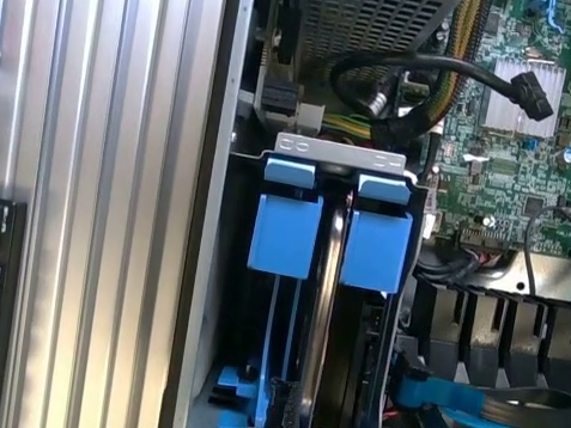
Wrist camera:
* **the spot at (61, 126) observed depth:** 31.9 centimetres
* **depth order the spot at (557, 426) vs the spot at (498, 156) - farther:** the spot at (498, 156)
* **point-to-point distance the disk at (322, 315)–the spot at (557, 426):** 8.3 centimetres
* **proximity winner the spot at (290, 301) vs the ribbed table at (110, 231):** the spot at (290, 301)
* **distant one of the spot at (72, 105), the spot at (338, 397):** the spot at (72, 105)
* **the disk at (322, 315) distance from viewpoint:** 16.8 centimetres
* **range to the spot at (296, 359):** 18.2 centimetres
